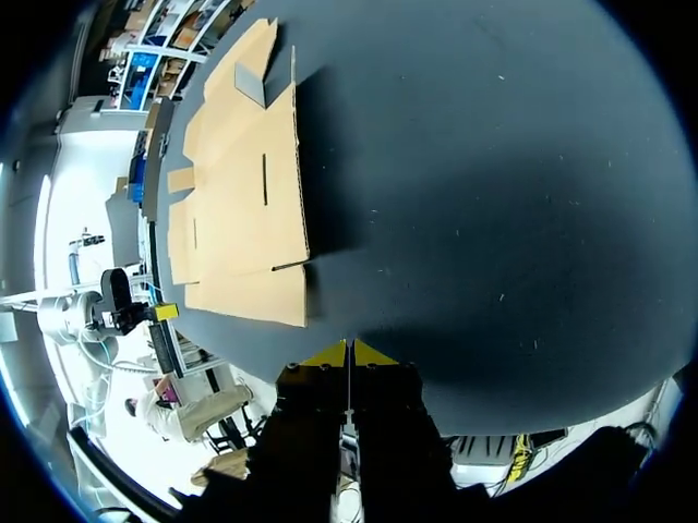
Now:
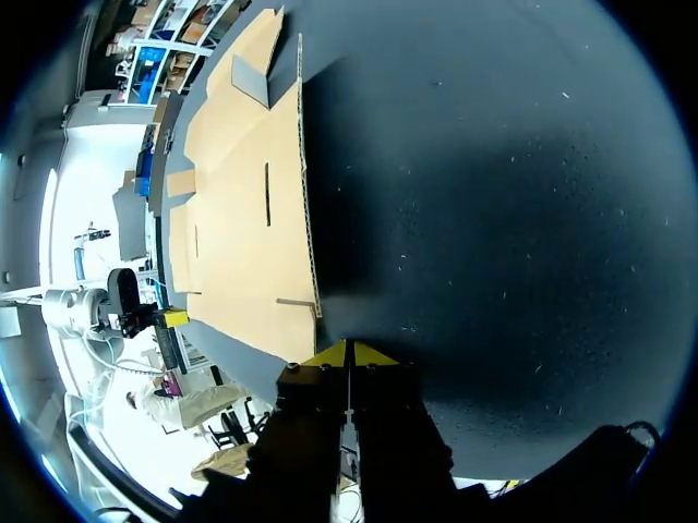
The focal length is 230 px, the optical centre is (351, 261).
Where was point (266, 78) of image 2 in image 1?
[263, 82]
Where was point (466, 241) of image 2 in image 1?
[425, 197]
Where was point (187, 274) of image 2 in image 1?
[185, 265]
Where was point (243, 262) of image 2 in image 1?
[241, 243]
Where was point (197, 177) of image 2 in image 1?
[196, 173]
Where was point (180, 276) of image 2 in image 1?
[178, 268]
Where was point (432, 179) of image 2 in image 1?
[397, 153]
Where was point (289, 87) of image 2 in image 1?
[284, 90]
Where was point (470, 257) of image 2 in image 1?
[430, 209]
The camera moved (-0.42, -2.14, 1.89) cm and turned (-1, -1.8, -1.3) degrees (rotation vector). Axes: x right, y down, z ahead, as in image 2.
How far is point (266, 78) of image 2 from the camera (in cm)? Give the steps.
In image 1: (263, 82)
Lens distortion: too large to triangulate
Estimated depth ≈ 13.8 cm
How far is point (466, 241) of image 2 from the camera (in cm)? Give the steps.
In image 1: (425, 197)
Lens distortion: too large to triangulate
Estimated depth ≈ 7.1 cm
